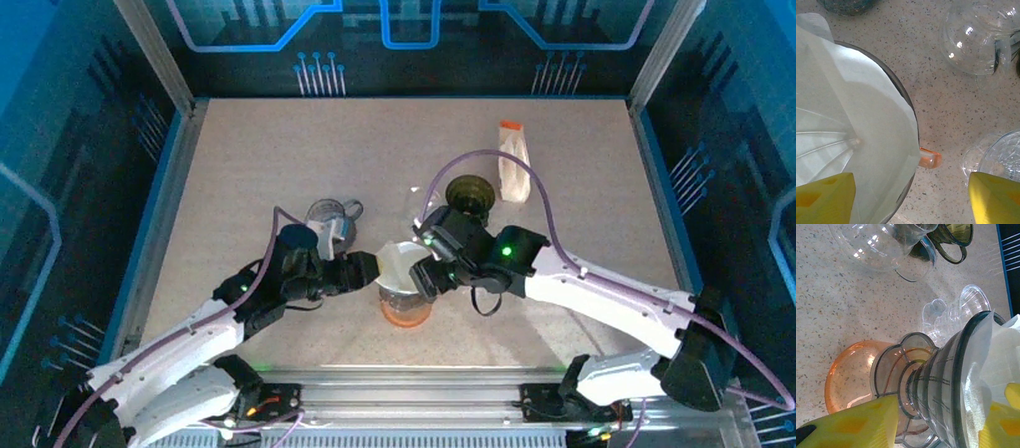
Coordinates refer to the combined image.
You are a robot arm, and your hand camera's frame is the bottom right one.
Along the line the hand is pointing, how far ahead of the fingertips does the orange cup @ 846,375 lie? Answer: 0.101 m.
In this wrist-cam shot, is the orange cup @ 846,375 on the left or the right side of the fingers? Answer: Left.
